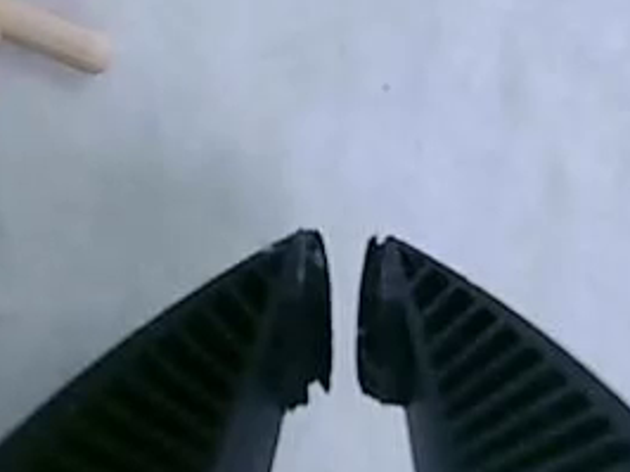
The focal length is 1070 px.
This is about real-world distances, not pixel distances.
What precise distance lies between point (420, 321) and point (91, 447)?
0.120 feet

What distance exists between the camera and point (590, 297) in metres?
0.161

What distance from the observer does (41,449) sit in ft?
0.327

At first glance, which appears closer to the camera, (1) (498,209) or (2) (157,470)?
(2) (157,470)

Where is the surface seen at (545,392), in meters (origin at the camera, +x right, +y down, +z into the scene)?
(0.022, 0.015, 0.105)

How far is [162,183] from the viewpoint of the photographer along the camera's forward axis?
15.3 cm

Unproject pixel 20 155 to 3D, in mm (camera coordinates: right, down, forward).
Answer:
(-40, -11, 150)

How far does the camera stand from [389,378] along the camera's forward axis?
0.124m

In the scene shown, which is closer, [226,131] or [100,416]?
[100,416]

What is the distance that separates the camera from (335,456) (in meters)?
0.154

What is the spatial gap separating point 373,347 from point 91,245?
0.154 ft

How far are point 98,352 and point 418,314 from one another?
2.05 inches

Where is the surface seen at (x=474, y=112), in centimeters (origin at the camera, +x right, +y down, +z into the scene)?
(2.4, -1.9, 16.1)

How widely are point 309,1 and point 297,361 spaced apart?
60 mm

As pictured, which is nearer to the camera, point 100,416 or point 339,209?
point 100,416

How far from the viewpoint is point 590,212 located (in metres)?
0.162

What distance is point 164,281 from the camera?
15.2 cm

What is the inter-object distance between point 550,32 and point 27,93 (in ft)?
0.258

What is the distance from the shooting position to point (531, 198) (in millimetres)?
161

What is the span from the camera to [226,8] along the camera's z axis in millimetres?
156
